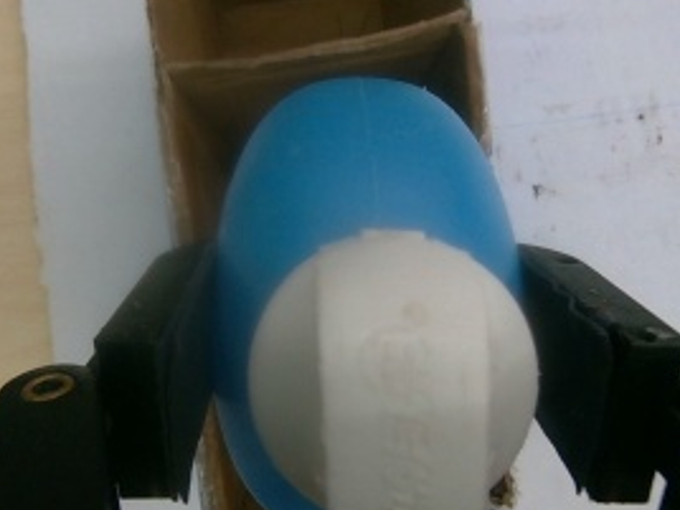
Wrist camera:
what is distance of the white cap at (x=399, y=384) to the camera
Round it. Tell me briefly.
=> Maybe 6cm.
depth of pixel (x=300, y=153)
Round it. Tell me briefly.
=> Looks like 9cm.
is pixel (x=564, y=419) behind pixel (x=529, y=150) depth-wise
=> No
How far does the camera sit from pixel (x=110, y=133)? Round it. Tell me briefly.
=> It's roughly 34cm from the lens.
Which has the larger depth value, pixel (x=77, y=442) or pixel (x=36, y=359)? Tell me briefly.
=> Looks like pixel (x=36, y=359).
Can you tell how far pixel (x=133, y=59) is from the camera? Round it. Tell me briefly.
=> Estimated at 34cm.
